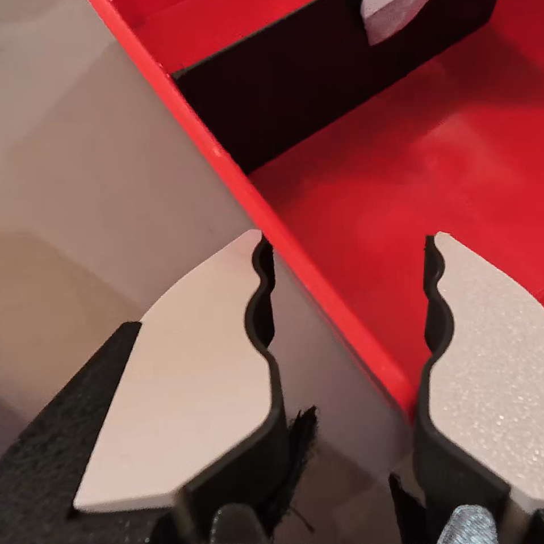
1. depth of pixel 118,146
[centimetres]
25.5 cm.
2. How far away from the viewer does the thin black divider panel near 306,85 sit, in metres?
0.204 m.
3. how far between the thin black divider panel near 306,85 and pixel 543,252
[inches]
5.2 in.
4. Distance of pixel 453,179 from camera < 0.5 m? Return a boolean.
True
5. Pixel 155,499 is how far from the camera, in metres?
0.065 m.
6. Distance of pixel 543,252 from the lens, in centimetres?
19.3 cm.
